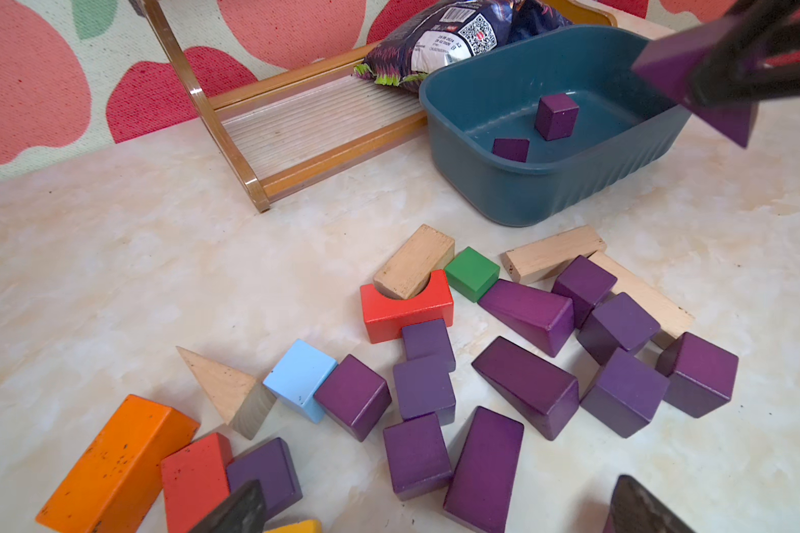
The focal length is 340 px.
Question: Which side edge of the frame is the orange block located at (x=99, y=505) closest to: right or left?
a: left
b: right
Answer: a

Question: If this photo were rotated 90 degrees clockwise, would the red block located at (x=193, y=469) end up above or below the green cube located at (x=472, y=270)?
a: above
b: below
Answer: a

Question: Rotating the picture 90 degrees counterclockwise, which would sit farther left, the light blue block located at (x=305, y=365) or the orange block located at (x=99, y=505)?
a: the light blue block
b: the orange block
Answer: a

Question: Sweeping your eyes across from the right edge, would the red block located at (x=193, y=469) be seen after or before the midpoint?
a: before
b: after
Answer: b

Question: Which side edge, left or right, would the orange block located at (x=99, y=505) leave the frame through if it took the shortest horizontal path out?
a: right
b: left
Answer: b

Question: Do you agree or disagree: the gripper isn't to the left of the light blue block located at (x=305, y=365) in the wrist camera image.
a: agree
b: disagree
Answer: a

